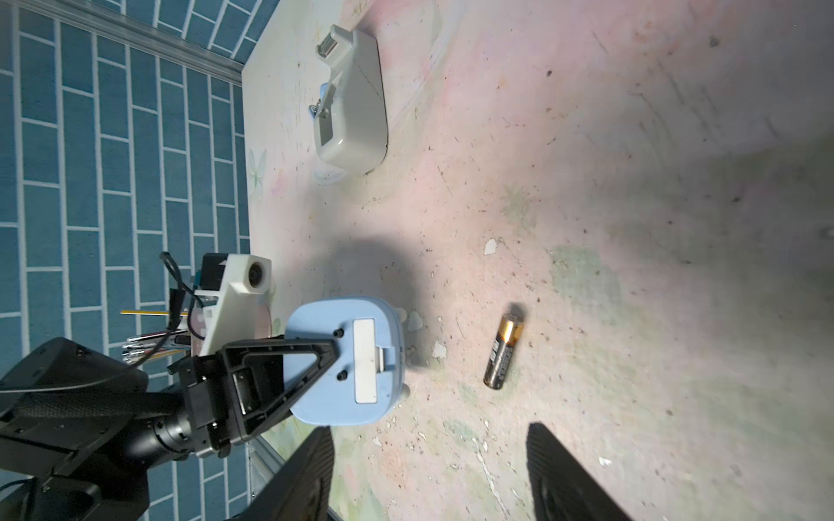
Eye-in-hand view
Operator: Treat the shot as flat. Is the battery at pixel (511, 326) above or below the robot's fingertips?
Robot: Above
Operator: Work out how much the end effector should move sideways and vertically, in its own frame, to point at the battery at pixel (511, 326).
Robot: 5.7 centimetres right, then 2.8 centimetres down
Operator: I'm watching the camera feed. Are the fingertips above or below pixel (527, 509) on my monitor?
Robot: Above
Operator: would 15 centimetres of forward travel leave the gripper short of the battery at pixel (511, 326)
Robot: No
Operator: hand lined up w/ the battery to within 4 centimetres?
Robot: No
